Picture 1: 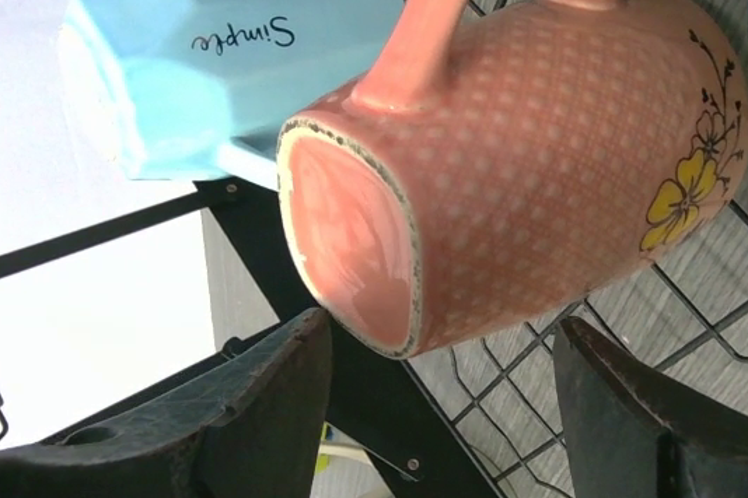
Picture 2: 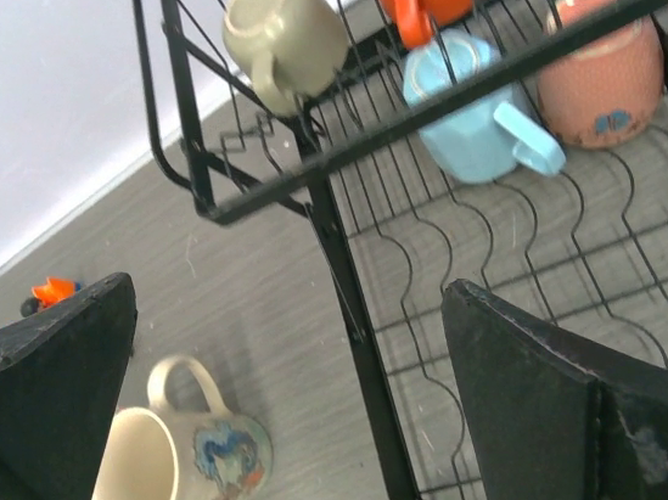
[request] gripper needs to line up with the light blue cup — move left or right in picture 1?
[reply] Left.
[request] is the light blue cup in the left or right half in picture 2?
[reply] Right.
